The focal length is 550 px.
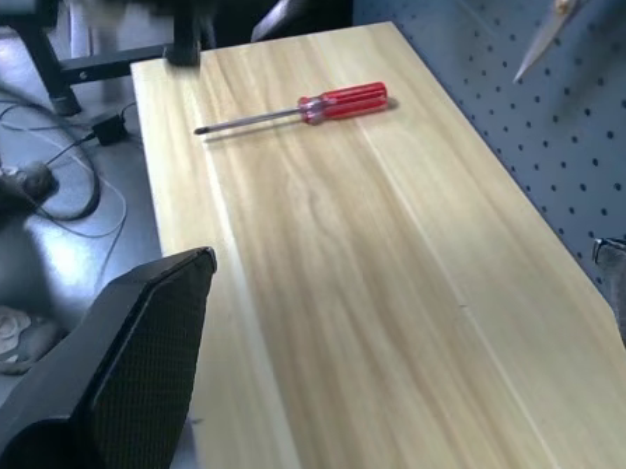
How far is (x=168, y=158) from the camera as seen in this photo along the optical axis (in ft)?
1.534

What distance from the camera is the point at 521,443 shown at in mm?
316

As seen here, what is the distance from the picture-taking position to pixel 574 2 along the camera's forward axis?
0.295 meters

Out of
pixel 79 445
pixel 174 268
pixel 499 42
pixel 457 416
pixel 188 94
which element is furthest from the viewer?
pixel 188 94

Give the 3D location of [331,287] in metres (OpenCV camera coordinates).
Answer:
(0.013, 0.037, 0.384)

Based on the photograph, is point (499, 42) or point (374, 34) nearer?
point (499, 42)

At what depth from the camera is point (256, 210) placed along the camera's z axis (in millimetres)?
428

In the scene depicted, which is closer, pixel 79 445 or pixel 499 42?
pixel 79 445

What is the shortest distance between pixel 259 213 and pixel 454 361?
0.180 metres

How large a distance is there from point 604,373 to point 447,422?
108 millimetres

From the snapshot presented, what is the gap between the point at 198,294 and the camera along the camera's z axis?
0.098 meters

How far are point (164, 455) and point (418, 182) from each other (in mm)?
382

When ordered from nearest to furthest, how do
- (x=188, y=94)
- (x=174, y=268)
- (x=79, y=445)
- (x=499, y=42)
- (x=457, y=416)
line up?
1. (x=79, y=445)
2. (x=174, y=268)
3. (x=457, y=416)
4. (x=499, y=42)
5. (x=188, y=94)

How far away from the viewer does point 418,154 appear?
0.460 metres

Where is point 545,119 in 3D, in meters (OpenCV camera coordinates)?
(0.172, -0.085, 0.393)

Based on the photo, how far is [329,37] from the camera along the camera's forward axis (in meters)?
0.571

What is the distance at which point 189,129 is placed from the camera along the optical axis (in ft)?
1.603

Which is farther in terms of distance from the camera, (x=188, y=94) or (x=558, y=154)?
(x=188, y=94)

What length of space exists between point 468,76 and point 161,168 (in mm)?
279

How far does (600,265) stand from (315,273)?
0.972ft

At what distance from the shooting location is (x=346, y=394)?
34.1cm

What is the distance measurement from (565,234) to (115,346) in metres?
0.394

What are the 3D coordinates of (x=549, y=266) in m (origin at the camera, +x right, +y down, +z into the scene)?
(0.171, 0.023, 0.387)
